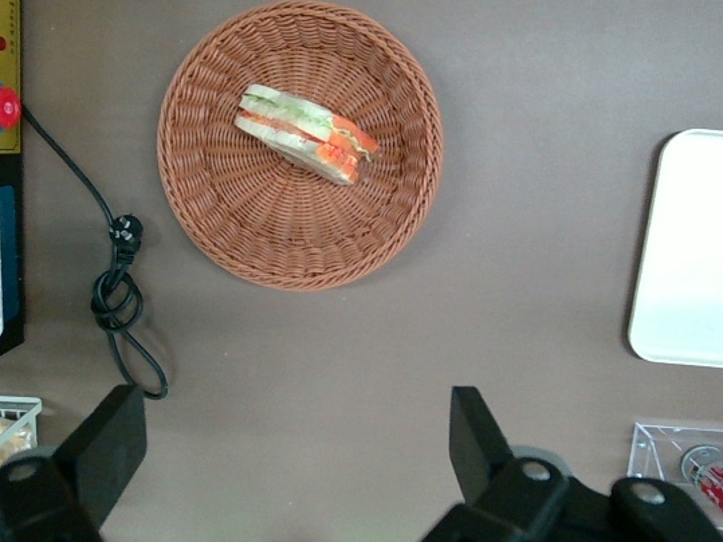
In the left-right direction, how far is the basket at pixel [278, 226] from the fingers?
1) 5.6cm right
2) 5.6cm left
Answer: 2
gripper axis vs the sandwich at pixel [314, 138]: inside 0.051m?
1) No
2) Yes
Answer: 1
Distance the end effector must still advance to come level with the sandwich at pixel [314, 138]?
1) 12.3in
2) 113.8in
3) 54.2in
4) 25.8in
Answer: 1
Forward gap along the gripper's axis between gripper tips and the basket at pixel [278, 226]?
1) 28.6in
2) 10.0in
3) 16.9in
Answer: 3
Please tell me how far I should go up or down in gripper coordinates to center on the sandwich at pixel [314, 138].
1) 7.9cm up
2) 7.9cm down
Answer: 1
